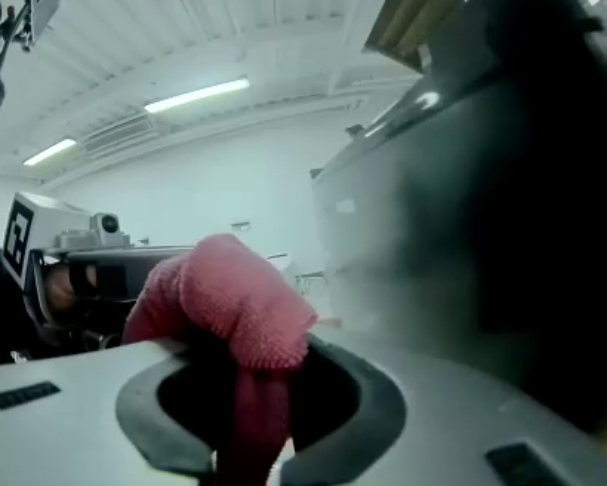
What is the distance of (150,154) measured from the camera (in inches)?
118.39

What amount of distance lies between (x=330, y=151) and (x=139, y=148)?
3.06m

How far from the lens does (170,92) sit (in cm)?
210.1

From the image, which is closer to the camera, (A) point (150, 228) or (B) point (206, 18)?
(B) point (206, 18)

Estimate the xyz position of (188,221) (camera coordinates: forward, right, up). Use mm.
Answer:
(3272, -1828, 315)

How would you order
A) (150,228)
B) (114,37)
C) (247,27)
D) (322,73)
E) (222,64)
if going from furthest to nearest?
(150,228), (322,73), (222,64), (247,27), (114,37)

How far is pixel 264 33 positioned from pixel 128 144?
2.68 m

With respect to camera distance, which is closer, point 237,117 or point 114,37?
point 114,37

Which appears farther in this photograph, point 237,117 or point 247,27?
point 237,117

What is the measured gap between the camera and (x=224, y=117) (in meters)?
2.94

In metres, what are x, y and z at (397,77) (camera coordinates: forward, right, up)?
(2.585, 1.407, 2.212)

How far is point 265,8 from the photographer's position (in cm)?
130.8

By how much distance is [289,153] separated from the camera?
329.3 cm

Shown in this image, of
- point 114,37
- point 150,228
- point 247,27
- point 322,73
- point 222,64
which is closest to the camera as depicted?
point 114,37

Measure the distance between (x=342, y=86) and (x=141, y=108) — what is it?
9.225 feet

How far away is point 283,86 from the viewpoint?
271.6 centimetres

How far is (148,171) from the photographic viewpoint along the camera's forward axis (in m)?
3.05

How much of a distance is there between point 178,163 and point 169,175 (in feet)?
0.82

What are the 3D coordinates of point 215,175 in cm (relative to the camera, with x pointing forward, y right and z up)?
(321.1, -136.7, 104.8)

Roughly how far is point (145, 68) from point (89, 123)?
1.50 metres

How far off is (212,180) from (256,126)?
43.94 inches

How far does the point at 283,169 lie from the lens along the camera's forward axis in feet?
10.90

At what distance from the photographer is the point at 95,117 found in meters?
1.92
